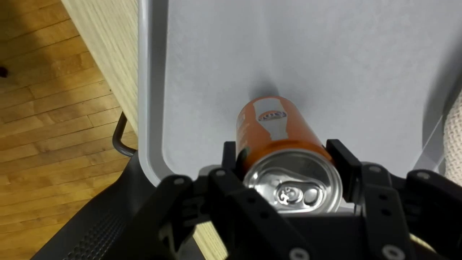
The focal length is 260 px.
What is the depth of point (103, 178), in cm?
126.3
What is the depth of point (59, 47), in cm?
100.2
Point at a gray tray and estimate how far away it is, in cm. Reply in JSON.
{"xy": [355, 57], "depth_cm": 23.2}
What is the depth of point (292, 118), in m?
0.17
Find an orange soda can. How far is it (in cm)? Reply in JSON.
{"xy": [284, 159], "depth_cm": 13.4}
